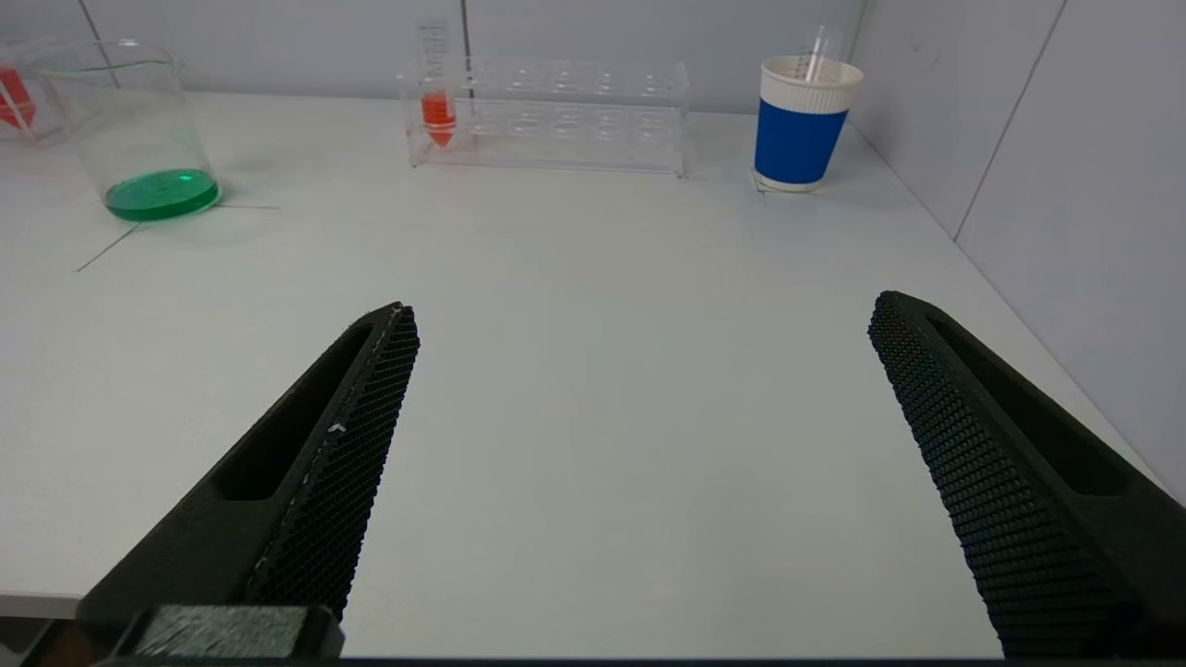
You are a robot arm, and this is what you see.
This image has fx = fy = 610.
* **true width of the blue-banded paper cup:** 63 millimeters
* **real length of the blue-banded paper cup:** 89 millimeters
